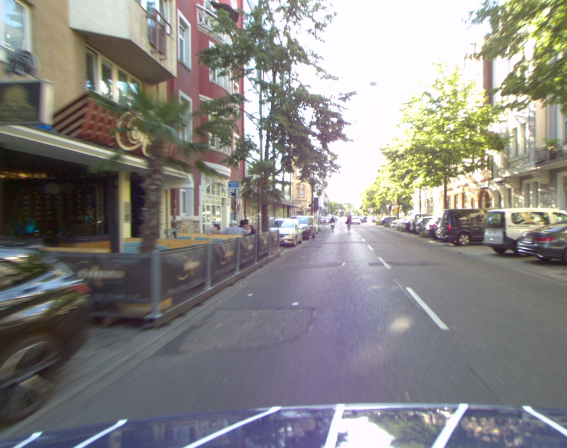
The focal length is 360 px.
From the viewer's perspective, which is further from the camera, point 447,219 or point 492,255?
point 447,219

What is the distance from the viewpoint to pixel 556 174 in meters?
18.8

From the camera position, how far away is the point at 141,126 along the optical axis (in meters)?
5.54

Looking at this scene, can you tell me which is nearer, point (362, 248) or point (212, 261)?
point (212, 261)

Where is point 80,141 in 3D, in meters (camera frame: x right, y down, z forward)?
(-5.46, -2.30, 11.18)

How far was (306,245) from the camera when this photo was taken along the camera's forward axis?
2226 cm

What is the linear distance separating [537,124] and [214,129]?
2160cm

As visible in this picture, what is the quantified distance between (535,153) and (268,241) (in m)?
17.6

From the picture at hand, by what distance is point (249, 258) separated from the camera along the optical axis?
10.3 m

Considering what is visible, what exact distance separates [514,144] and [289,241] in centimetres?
1704

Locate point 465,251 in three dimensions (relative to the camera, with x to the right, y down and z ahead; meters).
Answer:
(8.52, 1.26, 15.69)

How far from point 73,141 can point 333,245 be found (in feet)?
47.7

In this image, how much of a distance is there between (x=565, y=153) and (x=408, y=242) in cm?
1005

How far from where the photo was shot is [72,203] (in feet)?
52.9

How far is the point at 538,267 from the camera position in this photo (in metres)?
10.1

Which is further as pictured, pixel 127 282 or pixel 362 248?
pixel 362 248

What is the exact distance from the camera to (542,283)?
26.0 feet

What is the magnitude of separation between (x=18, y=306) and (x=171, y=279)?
252 centimetres

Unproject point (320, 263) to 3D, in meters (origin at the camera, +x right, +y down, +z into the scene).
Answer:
(1.43, 1.42, 12.91)

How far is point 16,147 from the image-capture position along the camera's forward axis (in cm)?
816

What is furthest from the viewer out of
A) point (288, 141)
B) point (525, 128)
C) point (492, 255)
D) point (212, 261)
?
point (525, 128)

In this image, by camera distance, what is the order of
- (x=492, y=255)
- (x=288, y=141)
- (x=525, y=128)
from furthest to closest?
(x=525, y=128), (x=288, y=141), (x=492, y=255)

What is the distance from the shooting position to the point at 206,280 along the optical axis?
7.23 meters
